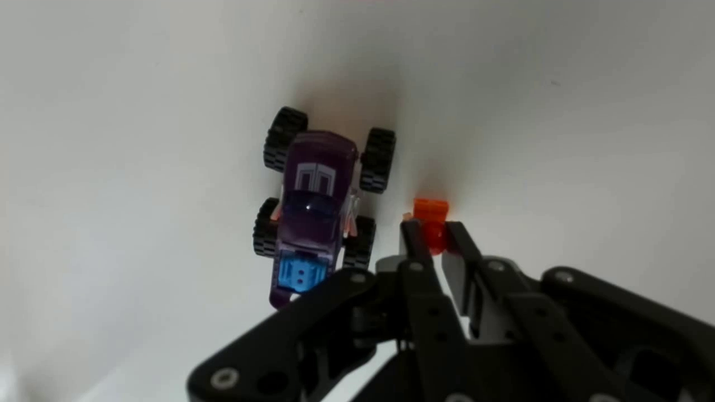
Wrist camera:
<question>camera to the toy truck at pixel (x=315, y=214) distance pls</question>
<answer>approx. 158 mm</answer>
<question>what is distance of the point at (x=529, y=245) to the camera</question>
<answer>approx. 202 mm</answer>
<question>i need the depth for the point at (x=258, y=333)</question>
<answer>approx. 97 mm</answer>
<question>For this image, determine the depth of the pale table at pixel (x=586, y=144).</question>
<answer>approx. 184 mm</answer>
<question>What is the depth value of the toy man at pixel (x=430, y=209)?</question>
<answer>approx. 192 mm</answer>
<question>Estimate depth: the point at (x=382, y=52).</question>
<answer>approx. 179 mm</answer>
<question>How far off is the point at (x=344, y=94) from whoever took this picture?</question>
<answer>approx. 187 mm</answer>
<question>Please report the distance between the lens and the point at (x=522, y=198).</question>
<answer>approx. 195 mm</answer>
